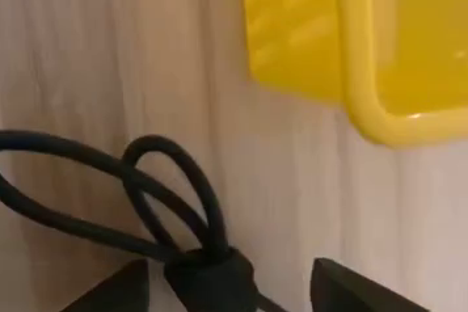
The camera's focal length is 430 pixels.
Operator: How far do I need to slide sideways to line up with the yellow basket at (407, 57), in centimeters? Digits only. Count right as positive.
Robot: +5.2
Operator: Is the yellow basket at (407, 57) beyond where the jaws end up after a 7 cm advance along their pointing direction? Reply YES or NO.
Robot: NO.
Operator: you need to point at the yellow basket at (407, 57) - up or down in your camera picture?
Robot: up
